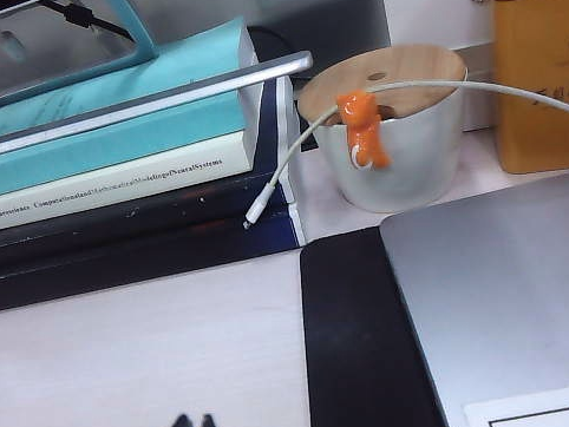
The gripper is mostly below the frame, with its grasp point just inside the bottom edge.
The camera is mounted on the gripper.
Query: What lateral offset do the fingertips have to make up to be aligned with the white cup in millimetres? Format: JSON Positive means right.
Result: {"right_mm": 91}
Query: Along the direction of approach, how far does the white cup lie ahead of the tips in millimetres? Format: JSON
Result: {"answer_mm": 235}
